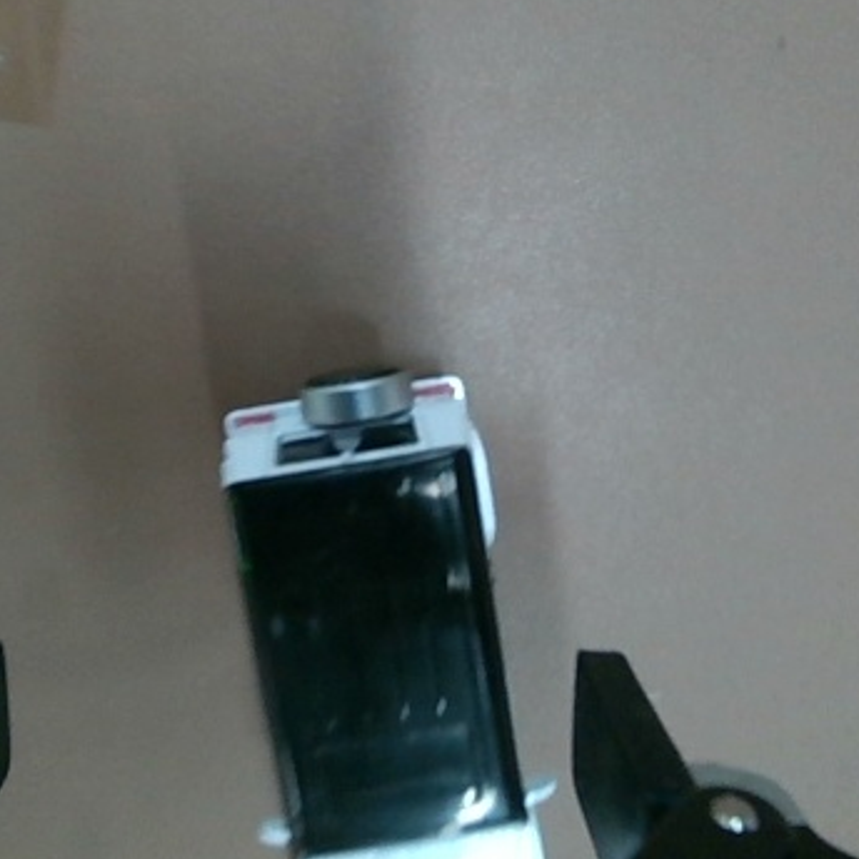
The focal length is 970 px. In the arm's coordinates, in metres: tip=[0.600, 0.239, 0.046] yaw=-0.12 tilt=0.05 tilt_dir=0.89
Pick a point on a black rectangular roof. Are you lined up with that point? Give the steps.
Black rectangular roof: at (370, 657)
Spot straight below the gripper: (299, 670)
Offset right in the image ≈ 0.012 m
Offset up in the image ≈ 0.002 m
Image right, in the arm's axes = (cos(yaw), sin(yaw)) = (cos(-0.12), sin(-0.12)) = (0.993, -0.120)
Image up, in the arm's axes = (-sin(yaw), cos(yaw)) = (0.120, 0.993)
Move = offset right * image right + offset up * image up = 0.012 * (0.993, -0.120) + 0.002 * (0.120, 0.993) = (0.012, 0.001) m
Target = tip + move = (0.600, 0.239) + (0.012, 0.001) = (0.612, 0.240) m
Distance to move = sqrt(0.012^2 + 0.001^2) = 0.012 m
Lined up (within 0.02 m)? 0.012 < 0.02, so yes
